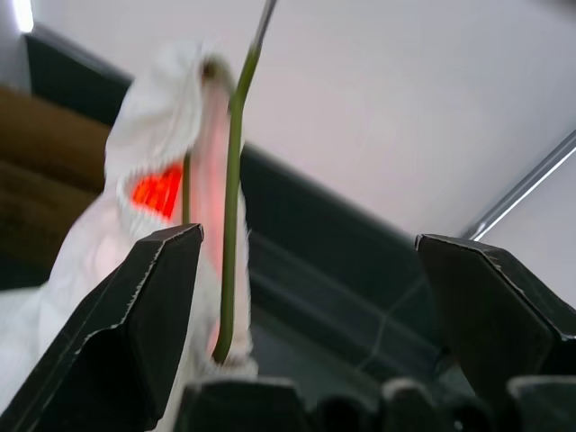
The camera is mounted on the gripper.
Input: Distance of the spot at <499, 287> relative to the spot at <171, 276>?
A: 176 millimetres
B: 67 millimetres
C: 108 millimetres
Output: B: 67 millimetres
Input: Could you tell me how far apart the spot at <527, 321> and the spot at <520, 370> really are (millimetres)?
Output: 10 millimetres
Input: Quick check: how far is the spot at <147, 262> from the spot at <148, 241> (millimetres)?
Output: 9 millimetres
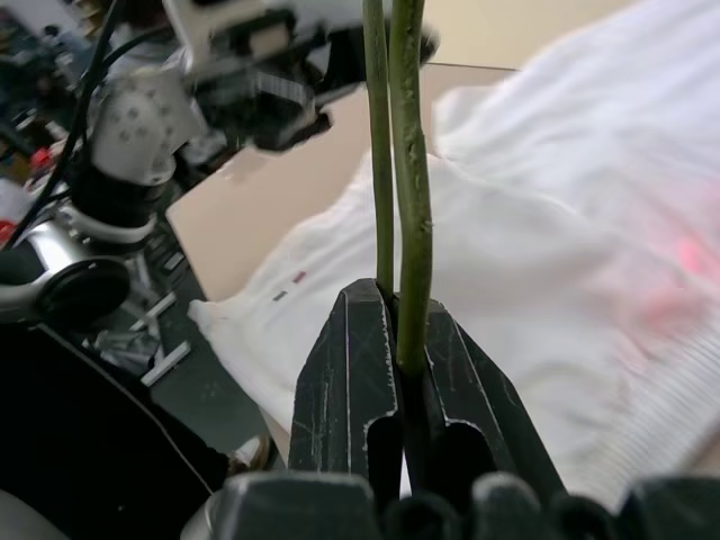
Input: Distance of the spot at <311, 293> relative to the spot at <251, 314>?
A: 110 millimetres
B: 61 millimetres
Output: B: 61 millimetres
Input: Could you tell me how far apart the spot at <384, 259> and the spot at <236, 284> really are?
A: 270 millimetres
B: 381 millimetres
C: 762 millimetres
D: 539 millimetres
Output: B: 381 millimetres
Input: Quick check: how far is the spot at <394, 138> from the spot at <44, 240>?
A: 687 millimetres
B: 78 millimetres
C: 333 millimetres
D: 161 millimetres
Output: C: 333 millimetres
